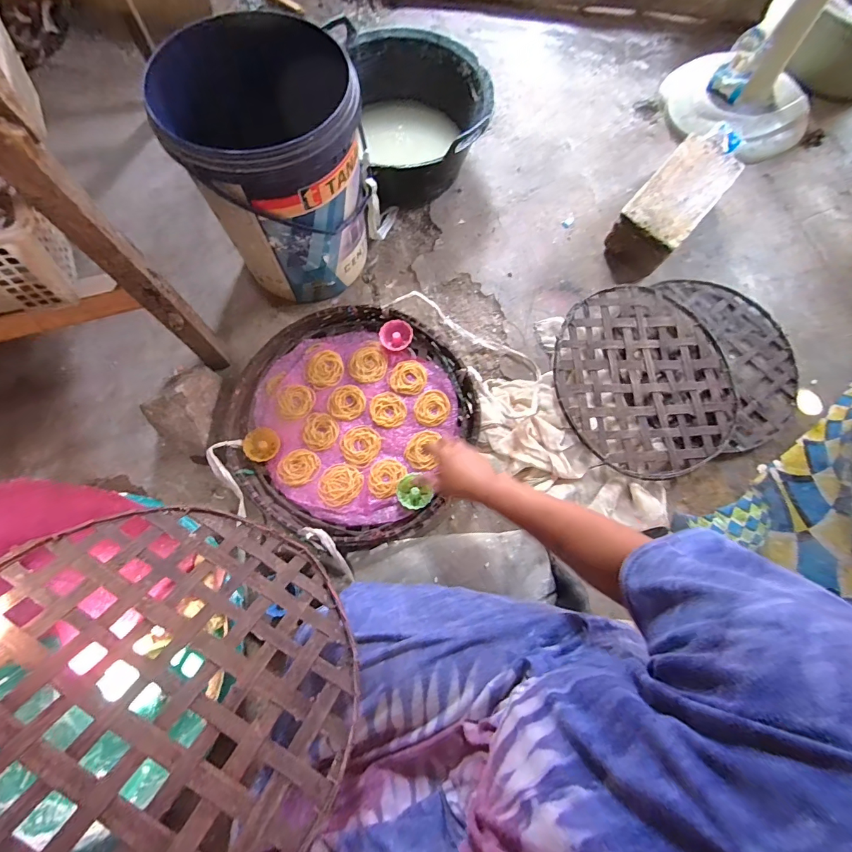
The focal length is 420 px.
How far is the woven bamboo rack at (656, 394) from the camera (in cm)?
86.6
